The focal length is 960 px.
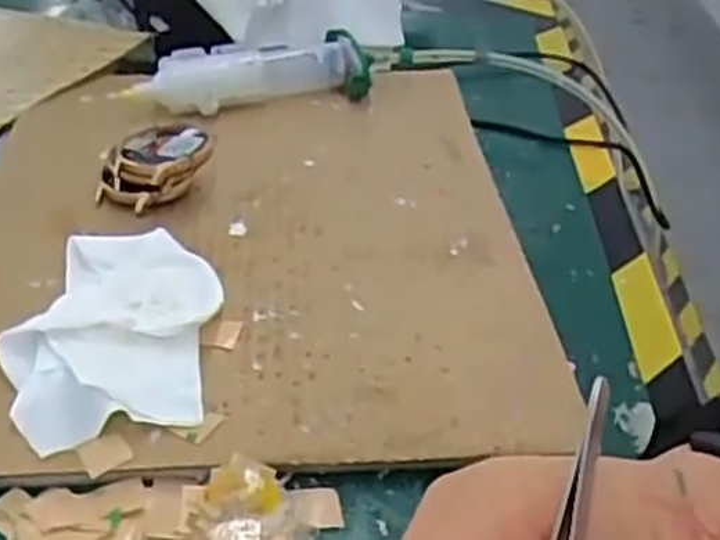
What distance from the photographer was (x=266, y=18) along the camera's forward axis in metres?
0.58

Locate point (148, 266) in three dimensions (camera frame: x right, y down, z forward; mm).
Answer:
(-88, -1, 402)

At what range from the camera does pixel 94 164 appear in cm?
49.7

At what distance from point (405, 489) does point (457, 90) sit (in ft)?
1.06

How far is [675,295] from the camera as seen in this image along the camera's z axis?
1.66m

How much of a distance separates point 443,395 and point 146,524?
116 millimetres

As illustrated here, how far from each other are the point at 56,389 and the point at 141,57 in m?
0.33

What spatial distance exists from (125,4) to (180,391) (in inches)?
14.87

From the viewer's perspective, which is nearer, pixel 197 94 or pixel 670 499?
pixel 670 499

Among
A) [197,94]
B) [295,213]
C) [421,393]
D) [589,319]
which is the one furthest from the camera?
[197,94]

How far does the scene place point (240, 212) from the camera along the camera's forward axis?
461 millimetres

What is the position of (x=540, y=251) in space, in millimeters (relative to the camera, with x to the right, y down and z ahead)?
(87, -9, 459)

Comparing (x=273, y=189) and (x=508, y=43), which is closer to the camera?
(x=273, y=189)

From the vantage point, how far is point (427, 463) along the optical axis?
335 millimetres

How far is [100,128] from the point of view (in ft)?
1.72

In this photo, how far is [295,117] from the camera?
1.789ft

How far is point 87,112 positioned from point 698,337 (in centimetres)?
130.2

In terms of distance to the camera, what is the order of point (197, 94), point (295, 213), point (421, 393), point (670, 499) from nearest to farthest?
1. point (670, 499)
2. point (421, 393)
3. point (295, 213)
4. point (197, 94)

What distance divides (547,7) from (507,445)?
48.9cm

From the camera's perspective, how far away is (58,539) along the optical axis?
0.31 m

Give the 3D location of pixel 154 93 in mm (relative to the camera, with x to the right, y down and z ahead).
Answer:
(-113, -97, 533)

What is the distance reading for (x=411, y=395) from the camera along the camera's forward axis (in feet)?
1.18

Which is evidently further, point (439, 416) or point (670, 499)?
point (439, 416)
